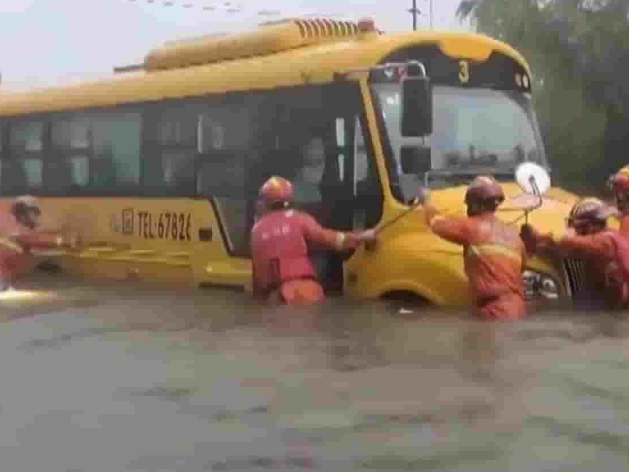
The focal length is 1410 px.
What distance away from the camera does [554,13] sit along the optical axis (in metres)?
39.6

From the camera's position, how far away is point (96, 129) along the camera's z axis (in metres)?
15.3

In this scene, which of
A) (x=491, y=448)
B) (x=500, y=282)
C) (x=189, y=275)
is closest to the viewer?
(x=491, y=448)

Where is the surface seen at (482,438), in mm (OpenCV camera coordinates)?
(801, 961, 6723)

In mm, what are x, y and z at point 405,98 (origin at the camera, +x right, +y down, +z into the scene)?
(706, -1070, 10969)

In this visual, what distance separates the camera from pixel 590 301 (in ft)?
36.8

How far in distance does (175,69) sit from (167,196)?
1534 mm

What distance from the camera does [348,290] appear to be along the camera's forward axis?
1169 centimetres

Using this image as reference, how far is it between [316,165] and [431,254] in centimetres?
167

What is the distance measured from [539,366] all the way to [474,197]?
6.76 feet

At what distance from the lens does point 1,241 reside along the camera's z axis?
15.5 meters

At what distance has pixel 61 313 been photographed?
12.0m

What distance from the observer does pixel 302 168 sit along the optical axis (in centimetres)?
1235

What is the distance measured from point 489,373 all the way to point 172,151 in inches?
247

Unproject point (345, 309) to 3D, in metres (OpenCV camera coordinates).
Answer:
(0.25, 0.58, 11.20)

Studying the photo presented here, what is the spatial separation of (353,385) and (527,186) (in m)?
3.88

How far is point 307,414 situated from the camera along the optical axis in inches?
291

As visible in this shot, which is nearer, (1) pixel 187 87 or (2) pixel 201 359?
(2) pixel 201 359

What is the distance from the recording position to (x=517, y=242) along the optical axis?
34.1ft

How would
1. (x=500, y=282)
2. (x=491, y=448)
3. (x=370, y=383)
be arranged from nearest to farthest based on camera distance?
1. (x=491, y=448)
2. (x=370, y=383)
3. (x=500, y=282)

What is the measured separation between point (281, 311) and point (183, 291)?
239 centimetres

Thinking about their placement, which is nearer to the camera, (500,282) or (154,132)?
(500,282)

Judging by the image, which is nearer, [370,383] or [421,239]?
[370,383]
